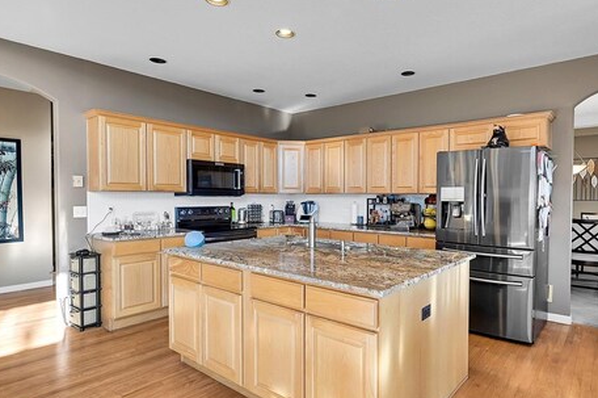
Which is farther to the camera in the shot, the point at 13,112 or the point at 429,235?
the point at 13,112

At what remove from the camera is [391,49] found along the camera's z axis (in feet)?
11.7

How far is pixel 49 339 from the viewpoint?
3.70 metres

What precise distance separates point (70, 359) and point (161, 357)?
73 centimetres

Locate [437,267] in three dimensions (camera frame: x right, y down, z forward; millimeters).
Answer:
(807, 395, 2080)

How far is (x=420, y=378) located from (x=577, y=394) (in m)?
1.29

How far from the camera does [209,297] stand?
2.65 metres

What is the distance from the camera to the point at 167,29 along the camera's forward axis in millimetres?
3389

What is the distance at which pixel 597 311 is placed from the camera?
3.94m

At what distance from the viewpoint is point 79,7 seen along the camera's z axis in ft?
10.1

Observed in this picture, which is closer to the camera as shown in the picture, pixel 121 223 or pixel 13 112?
pixel 121 223

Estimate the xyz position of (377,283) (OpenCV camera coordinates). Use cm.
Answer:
(38, 40, 175)

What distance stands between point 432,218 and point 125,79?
156 inches

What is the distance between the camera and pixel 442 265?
2.11 metres

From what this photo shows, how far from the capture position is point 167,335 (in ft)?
12.3

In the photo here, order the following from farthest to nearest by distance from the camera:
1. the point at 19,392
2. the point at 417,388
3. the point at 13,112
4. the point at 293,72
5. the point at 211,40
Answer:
1. the point at 13,112
2. the point at 293,72
3. the point at 211,40
4. the point at 19,392
5. the point at 417,388

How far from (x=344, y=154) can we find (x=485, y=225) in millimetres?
2399

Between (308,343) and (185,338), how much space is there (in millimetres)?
1302

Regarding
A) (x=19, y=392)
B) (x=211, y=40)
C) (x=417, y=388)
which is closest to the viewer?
(x=417, y=388)

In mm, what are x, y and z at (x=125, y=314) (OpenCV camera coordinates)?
(-1699, 1151, 3929)

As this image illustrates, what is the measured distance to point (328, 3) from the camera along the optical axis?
278cm

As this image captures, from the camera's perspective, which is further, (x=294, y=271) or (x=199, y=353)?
(x=199, y=353)

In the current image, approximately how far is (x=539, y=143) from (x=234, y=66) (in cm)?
333
